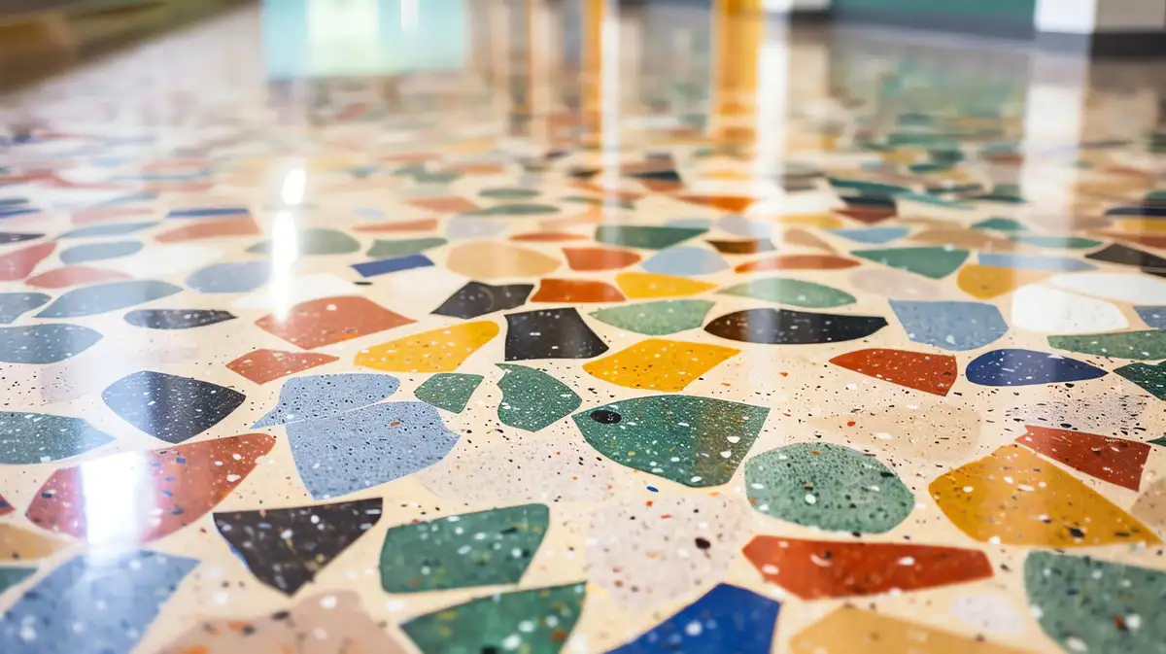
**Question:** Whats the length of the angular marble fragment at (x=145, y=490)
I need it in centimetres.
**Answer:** 7.5

